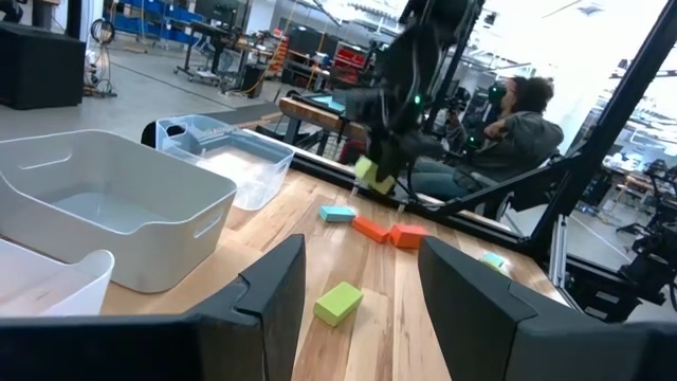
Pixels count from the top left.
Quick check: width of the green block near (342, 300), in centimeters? approximately 3.0 centimeters
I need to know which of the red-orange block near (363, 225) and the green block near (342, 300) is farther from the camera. the red-orange block
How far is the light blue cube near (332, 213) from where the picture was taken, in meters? approximately 0.571 meters
